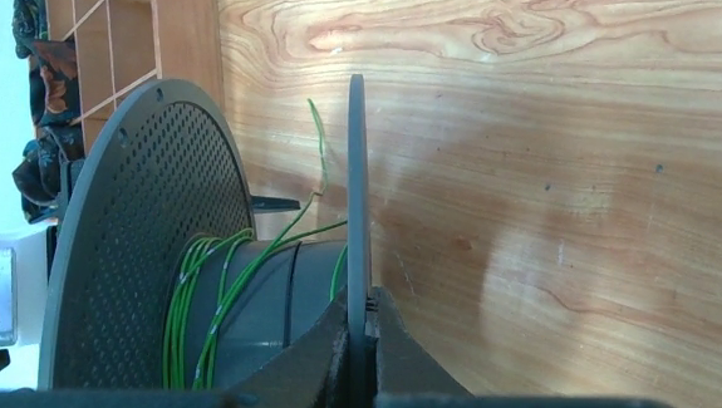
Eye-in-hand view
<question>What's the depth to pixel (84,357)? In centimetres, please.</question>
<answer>13.2 centimetres.</answer>
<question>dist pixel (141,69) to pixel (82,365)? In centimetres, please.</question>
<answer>39.1 centimetres.</answer>
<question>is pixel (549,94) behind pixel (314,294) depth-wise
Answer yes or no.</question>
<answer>Yes.</answer>
